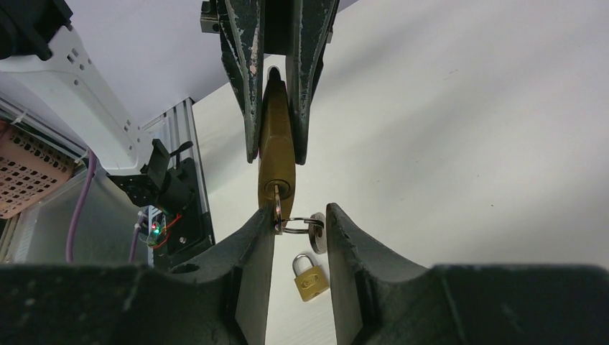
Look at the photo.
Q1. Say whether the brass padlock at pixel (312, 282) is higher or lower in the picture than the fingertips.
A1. Lower.

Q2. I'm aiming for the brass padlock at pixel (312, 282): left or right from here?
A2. Right.

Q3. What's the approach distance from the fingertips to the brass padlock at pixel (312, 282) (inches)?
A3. 2.3 in.

